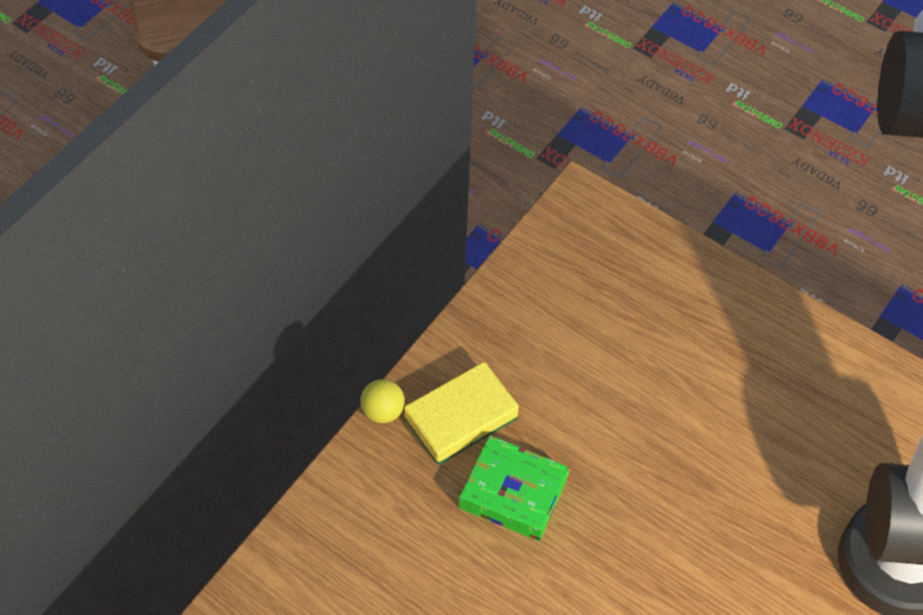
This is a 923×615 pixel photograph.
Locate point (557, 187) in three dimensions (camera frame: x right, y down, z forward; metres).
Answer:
(0.105, -0.131, 1.592)

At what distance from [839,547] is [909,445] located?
143 millimetres

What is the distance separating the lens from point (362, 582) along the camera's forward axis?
134.6 cm

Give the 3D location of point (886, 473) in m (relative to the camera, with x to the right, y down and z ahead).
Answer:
(0.369, 0.144, 1.258)

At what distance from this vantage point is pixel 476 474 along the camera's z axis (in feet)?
4.515

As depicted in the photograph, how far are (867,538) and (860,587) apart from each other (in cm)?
5.6

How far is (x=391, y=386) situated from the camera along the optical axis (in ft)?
4.630

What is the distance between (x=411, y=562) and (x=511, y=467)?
0.429ft

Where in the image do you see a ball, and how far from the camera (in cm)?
(382, 401), 140.2 cm

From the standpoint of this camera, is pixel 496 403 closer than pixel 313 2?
No

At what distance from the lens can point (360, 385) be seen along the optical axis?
185.6cm

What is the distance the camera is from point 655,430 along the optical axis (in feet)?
4.712

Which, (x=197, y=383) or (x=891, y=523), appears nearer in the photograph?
(x=891, y=523)

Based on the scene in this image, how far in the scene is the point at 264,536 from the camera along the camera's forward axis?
1.368 m

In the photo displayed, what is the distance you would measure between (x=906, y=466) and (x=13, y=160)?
1.606 m

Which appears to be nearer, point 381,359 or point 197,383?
point 197,383

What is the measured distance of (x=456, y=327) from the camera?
1495mm

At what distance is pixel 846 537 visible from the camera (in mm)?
1346
